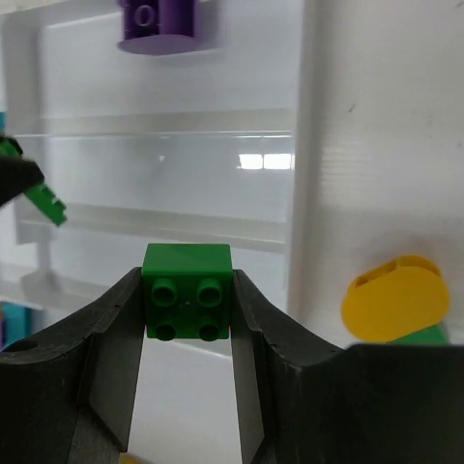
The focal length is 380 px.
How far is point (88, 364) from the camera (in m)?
0.073
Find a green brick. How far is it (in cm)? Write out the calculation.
Pixel: (187, 277)
Edge pixels: (187, 245), (187, 337)
Size in pixels = 337 - 245 = 92 px
Real size ≈ 3.4 cm
Depth = focal length · real size / size in pixels = 380 · 3.4 / 92 = 14.0 cm
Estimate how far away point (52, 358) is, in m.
0.063
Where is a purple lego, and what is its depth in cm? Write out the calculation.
Pixel: (159, 26)
Edge pixels: (124, 27), (197, 27)
Size in pixels = 197 - 124 = 73 px
Real size ≈ 5.2 cm
Depth = focal length · real size / size in pixels = 380 · 5.2 / 73 = 27.1 cm
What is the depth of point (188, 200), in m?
0.310
